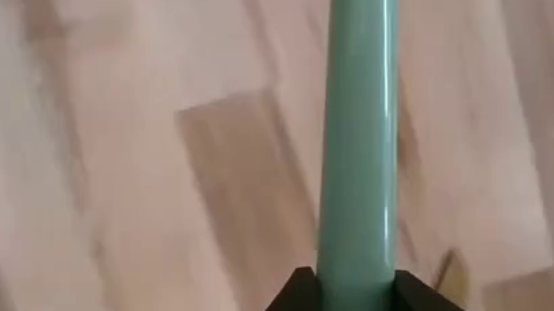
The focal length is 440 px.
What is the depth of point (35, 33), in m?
0.164
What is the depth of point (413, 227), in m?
0.178
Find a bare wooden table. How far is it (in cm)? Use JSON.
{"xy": [84, 172], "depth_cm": 17.2}
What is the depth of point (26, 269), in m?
0.177
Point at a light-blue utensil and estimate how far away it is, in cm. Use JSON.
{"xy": [359, 158], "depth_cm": 8.9}
